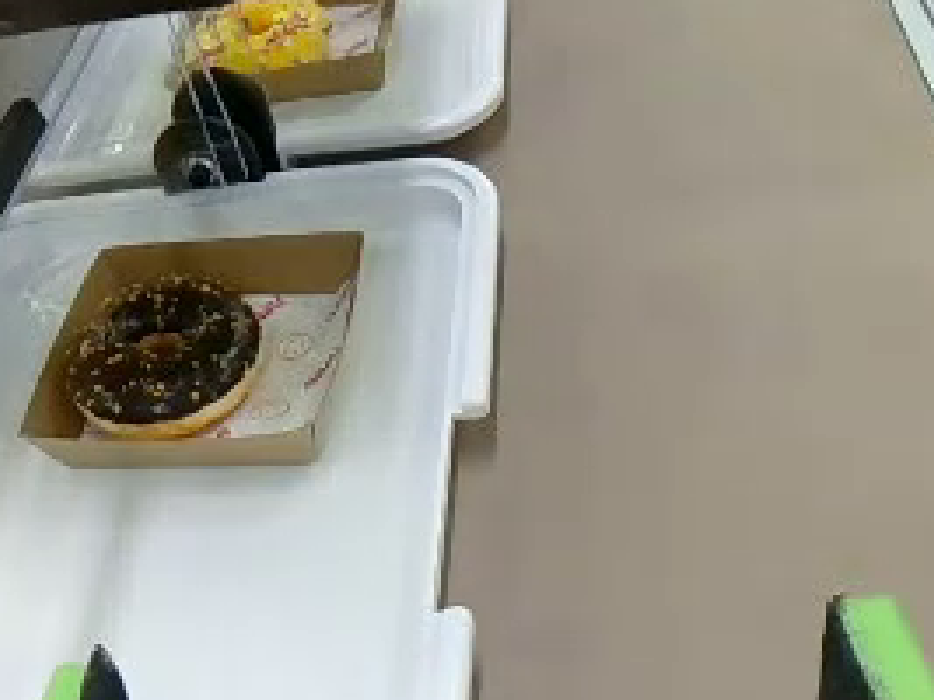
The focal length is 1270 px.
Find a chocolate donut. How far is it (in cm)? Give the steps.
Pixel: (166, 358)
Opposite edges: (75, 357), (260, 357)
Span in the image = 260 - 75 = 185 px
Physical span ≈ 8.8 cm
Depth = focal length × physical span / span in the image = 1270 × 8.8 / 185 = 60.4 cm
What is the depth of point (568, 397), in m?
0.552
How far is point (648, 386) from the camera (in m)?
0.547
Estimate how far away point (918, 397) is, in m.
0.510
